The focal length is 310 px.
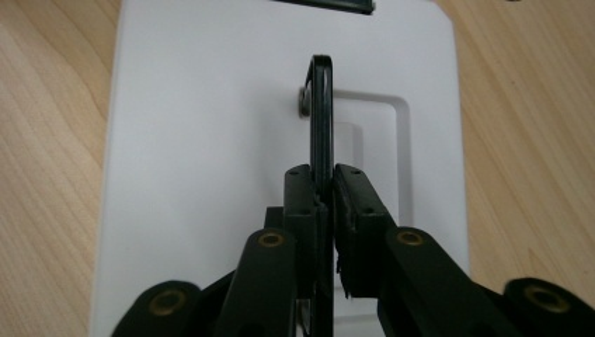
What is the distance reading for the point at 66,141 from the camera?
0.147 meters

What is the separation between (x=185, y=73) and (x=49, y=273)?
112 mm

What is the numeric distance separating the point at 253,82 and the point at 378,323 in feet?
0.411

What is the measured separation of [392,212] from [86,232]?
0.490 ft

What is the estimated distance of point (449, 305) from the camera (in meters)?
0.053

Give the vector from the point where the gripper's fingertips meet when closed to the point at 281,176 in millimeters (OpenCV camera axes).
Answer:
(-16, -5, 29)

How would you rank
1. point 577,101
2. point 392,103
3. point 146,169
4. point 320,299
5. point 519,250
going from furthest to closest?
point 577,101 → point 519,250 → point 392,103 → point 146,169 → point 320,299

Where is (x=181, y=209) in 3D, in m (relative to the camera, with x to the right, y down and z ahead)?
(-0.049, 0.017, 0.130)

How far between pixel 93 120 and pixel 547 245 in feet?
0.906

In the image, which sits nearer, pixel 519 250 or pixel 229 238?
pixel 229 238

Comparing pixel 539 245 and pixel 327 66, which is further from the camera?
pixel 539 245

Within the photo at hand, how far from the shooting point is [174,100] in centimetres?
13.5

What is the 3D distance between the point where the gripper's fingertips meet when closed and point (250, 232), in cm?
4.2

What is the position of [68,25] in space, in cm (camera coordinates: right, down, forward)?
(-11.6, -7.3, 15.4)

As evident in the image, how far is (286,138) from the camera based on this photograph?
0.472ft

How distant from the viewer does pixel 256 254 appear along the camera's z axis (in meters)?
0.067

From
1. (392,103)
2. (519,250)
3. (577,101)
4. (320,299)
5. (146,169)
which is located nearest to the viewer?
(320,299)

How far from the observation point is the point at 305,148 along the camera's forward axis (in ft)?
0.478

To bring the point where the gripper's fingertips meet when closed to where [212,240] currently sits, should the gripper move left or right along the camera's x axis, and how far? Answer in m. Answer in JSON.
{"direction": "left", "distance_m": 0.045}

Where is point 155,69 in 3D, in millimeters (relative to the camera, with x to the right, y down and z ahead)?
(-63, -44, 134)

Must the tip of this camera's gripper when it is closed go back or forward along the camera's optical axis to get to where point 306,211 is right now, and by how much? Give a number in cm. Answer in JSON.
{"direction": "back", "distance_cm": 3.4}

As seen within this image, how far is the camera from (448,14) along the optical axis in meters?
0.199

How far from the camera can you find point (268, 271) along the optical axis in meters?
0.062

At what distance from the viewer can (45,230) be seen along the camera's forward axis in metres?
0.141

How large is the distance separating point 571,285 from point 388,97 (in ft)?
0.575

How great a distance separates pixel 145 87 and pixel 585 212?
10.94 inches

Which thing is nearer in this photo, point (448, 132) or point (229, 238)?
point (229, 238)
